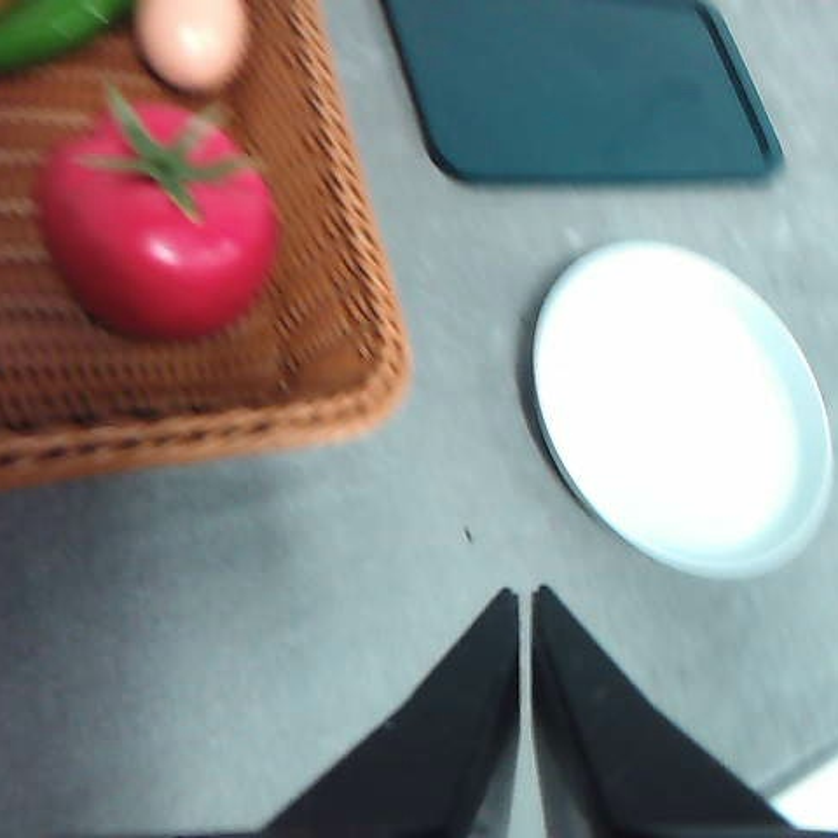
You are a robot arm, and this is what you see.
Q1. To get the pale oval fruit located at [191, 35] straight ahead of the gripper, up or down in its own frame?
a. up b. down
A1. a

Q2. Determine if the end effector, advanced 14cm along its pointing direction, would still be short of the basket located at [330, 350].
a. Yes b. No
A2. a

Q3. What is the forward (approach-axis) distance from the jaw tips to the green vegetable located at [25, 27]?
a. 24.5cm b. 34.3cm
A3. a

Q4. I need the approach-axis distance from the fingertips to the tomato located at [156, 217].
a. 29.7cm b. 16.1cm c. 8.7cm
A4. b

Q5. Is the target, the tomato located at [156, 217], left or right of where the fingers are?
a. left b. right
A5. a

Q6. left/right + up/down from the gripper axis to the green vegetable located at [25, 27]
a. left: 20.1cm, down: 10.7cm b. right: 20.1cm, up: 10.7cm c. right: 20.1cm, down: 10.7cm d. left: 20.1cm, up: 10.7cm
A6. d

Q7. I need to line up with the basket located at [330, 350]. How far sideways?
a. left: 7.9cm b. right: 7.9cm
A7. a

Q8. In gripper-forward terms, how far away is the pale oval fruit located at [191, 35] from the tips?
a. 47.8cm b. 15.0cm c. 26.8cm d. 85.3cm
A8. c

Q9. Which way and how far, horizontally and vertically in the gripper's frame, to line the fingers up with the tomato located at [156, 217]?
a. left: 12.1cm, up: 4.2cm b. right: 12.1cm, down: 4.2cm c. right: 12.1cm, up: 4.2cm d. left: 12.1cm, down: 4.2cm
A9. a

